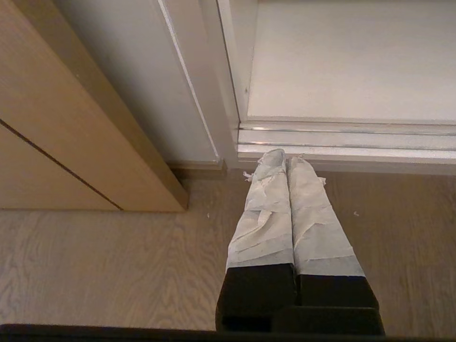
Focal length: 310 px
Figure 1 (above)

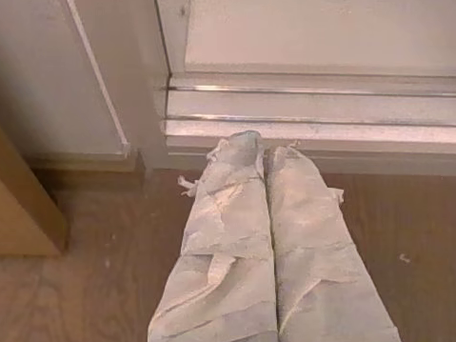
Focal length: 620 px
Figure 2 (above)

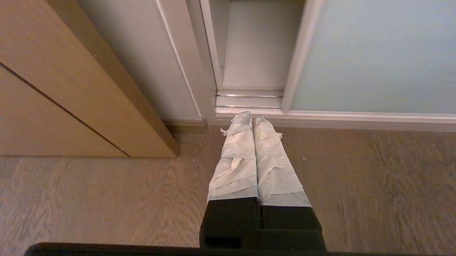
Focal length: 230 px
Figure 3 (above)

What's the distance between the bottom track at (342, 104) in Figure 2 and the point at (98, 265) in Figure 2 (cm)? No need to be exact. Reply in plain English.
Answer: Straight-line distance, the bottom track at (342, 104) in Figure 2 to the point at (98, 265) in Figure 2: 36 centimeters.
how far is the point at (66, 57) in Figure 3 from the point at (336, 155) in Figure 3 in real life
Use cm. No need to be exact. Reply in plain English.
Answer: In the real scene, the point at (336, 155) in Figure 3 and the point at (66, 57) in Figure 3 are separated by 73 centimeters, point to point.
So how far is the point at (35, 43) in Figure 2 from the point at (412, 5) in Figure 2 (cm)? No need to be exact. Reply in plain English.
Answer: The Euclidean distance from the point at (35, 43) in Figure 2 to the point at (412, 5) in Figure 2 measures 50 centimeters.
